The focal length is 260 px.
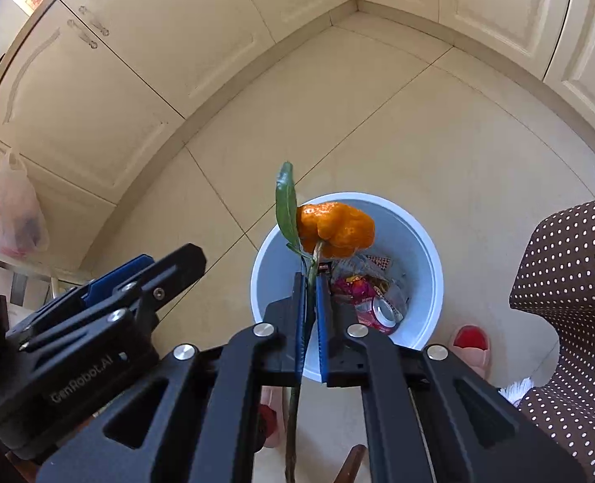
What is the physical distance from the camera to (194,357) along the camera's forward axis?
6.8cm

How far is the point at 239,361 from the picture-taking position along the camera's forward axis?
0.066 meters

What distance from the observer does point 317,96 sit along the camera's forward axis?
70.0 centimetres

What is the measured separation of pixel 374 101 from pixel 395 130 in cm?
12.2

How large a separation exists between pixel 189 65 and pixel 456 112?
0.810 metres

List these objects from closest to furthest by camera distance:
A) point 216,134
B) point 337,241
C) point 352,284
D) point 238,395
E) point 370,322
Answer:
1. point 238,395
2. point 337,241
3. point 370,322
4. point 352,284
5. point 216,134

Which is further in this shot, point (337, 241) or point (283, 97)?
point (283, 97)

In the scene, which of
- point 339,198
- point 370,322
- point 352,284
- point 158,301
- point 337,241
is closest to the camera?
point 158,301

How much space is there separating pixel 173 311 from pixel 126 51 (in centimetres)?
77.7

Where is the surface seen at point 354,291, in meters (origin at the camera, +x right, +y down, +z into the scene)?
(0.107, 0.096, 0.472)

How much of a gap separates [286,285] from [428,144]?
0.489m

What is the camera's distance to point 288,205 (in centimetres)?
12.7

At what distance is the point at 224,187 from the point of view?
0.731 meters

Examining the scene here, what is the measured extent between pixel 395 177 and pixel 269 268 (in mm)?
390

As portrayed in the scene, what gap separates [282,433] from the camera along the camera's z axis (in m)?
0.488

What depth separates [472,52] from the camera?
0.529 metres

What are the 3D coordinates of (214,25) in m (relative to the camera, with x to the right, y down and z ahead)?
(-0.265, -0.643, 0.541)

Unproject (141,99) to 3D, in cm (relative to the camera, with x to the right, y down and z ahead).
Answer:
(-49.0, -42.0, 59.4)

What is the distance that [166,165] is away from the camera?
2.797 feet

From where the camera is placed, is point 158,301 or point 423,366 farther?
point 158,301

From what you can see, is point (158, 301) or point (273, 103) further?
point (273, 103)

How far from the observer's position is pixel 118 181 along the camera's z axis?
29.36 inches

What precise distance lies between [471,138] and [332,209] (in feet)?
2.084
